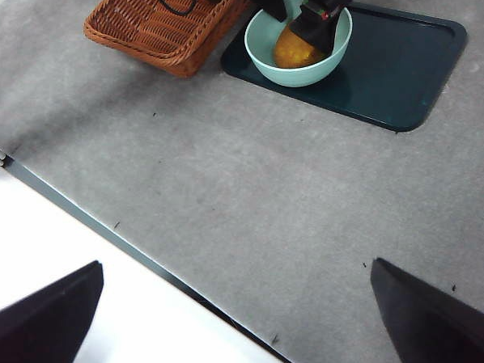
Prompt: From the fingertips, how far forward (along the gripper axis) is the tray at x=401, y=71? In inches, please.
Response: 13.1 in.

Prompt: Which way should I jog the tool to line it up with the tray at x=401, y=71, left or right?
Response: Right.

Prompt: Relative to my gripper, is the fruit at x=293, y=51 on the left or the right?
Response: Right.

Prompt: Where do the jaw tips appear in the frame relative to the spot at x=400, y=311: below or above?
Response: Above.

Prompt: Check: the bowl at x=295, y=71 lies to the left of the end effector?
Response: No.

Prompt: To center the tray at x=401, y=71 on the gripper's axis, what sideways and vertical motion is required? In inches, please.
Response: 7.4 in right and 1.6 in up.

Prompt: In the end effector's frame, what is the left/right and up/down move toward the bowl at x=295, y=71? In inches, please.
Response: 2.5 in right and 1.7 in up.

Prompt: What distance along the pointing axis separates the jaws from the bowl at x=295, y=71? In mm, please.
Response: 303 mm.

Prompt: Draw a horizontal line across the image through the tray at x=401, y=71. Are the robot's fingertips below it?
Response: Yes.

